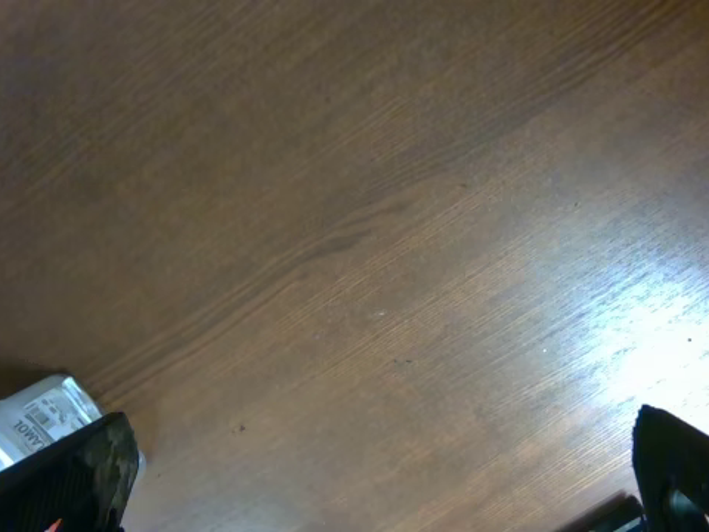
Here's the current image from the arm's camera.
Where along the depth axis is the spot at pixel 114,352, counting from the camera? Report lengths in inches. 15.8 in.
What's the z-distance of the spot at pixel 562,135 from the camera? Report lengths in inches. 14.1 in.
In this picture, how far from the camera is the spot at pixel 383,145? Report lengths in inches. 14.3 in.
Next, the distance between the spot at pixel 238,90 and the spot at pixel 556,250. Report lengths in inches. 10.8 in.
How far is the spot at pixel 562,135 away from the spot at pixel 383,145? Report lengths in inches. 5.3 in.
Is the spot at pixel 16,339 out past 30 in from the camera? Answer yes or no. No.
